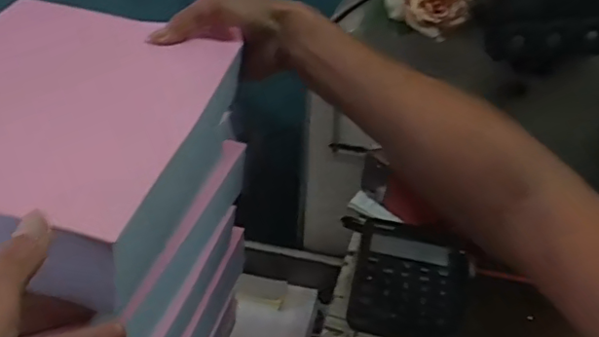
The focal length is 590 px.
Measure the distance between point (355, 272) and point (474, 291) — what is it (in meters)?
0.39

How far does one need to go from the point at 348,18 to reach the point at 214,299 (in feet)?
1.36

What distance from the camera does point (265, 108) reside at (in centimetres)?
148.7

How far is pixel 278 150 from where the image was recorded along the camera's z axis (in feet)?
5.06

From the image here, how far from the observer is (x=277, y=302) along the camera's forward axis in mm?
958

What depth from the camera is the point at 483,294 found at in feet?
3.07

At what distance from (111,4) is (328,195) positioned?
1.986 ft

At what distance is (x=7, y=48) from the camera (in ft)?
1.50

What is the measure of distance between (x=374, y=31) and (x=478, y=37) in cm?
12.3

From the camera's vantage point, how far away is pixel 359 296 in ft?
1.96

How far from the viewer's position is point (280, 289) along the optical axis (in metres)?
0.97

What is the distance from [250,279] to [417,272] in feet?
1.34

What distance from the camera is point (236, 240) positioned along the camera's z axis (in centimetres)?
61.3

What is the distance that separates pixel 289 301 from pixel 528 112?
0.46m

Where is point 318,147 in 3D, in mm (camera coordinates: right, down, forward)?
(25, -31, 884)

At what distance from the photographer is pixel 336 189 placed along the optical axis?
0.89 m

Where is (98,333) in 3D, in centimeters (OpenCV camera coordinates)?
(-10.6, 8.7, 29.8)

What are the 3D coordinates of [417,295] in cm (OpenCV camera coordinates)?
(11.4, 12.6, 59.2)
